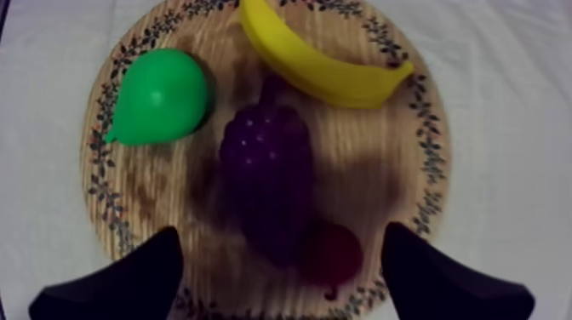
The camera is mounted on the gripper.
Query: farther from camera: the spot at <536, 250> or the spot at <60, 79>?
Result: the spot at <536, 250>
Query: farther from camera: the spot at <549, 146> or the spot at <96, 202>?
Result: the spot at <549, 146>
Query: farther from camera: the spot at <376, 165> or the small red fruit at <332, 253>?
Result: the spot at <376, 165>
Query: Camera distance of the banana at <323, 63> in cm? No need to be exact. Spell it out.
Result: twenty-two centimetres
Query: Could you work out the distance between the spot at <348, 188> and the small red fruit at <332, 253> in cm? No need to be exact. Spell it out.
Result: six centimetres
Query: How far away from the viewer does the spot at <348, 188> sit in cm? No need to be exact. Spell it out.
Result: twenty-six centimetres
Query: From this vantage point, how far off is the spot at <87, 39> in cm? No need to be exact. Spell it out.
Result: twenty-three centimetres
